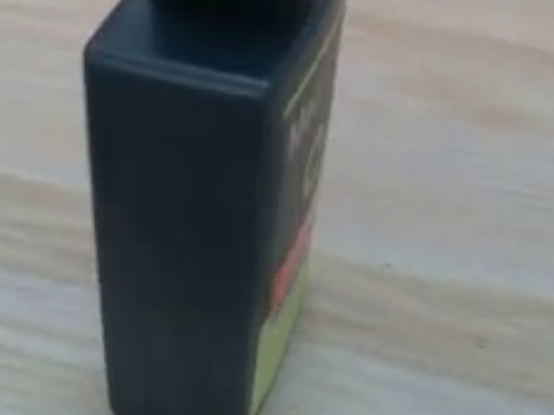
> Of the two, the dark grey bottle at column 199, row 207 and the spot at pixel column 36, row 341, which is closest to the camera?
a. the dark grey bottle at column 199, row 207 b. the spot at pixel column 36, row 341
a
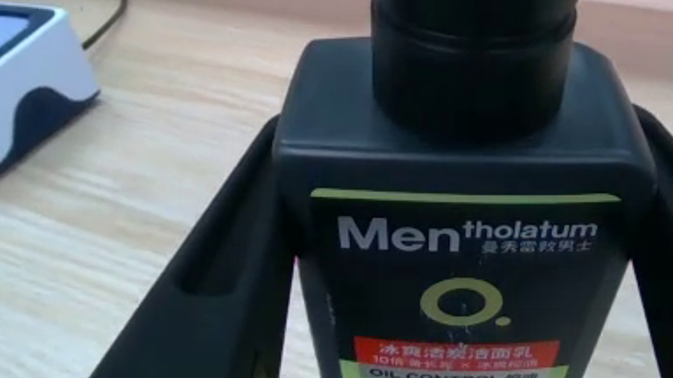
> Of the two, the spot at pixel column 218, row 30 and the spot at pixel column 485, row 327, which is closest to the camera?
a. the spot at pixel column 485, row 327 b. the spot at pixel column 218, row 30
a
